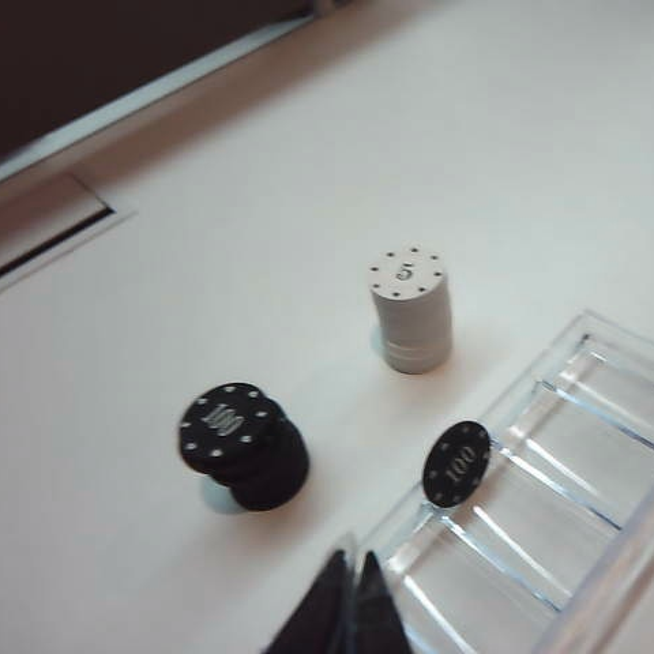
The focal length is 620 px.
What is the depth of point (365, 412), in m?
0.31
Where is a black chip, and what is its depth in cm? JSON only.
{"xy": [457, 463], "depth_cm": 25.9}
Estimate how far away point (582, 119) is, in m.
0.46
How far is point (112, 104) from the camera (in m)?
0.60
